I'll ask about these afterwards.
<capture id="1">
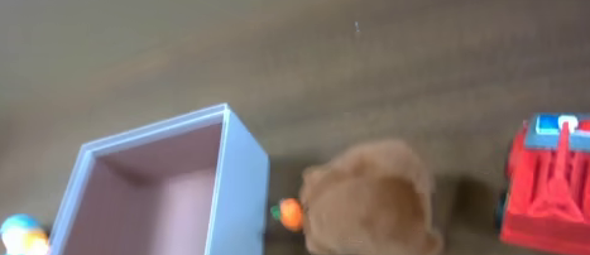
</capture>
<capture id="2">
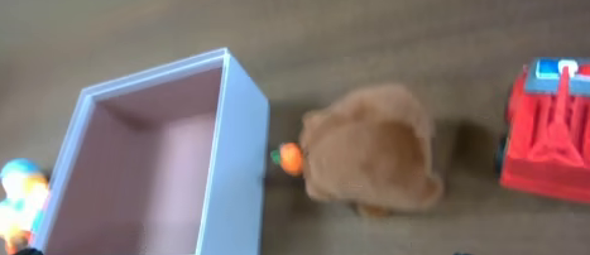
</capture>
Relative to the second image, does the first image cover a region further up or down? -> up
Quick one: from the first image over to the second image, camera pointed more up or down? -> down
